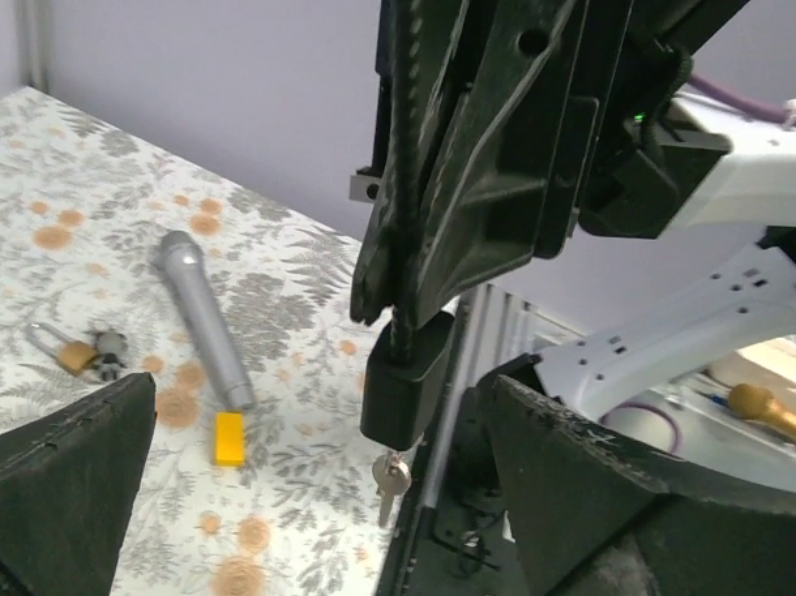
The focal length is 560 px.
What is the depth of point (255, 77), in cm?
73.7
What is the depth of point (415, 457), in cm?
58.1
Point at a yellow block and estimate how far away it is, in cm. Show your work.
Pixel: (229, 437)
Edges: (229, 412), (229, 466)
Apparent size = 466 - 412 = 54 px
True size: about 5.1 cm
Distance = focal length * true size / apparent size = 560 * 5.1 / 54 = 52.9 cm
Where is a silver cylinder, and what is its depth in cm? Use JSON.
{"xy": [200, 317], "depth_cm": 59.1}
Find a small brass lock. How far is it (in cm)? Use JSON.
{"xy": [76, 352], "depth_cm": 53.7}
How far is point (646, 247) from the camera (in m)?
0.71
